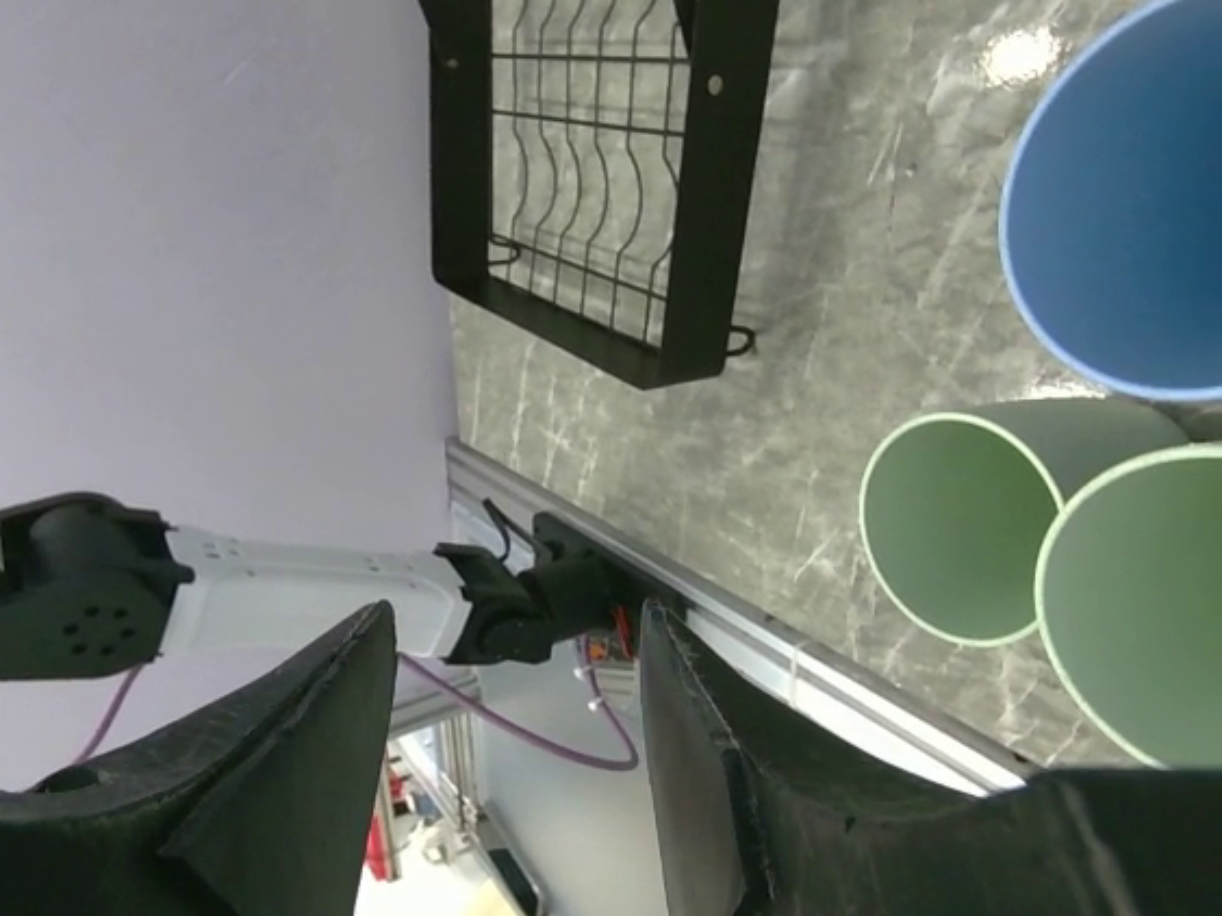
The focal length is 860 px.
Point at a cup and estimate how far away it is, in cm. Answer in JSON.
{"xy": [964, 489], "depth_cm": 31.1}
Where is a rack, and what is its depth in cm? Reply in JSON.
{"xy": [593, 120], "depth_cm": 56.3}
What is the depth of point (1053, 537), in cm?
22.6
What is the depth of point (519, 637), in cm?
61.2
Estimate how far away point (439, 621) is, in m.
0.577
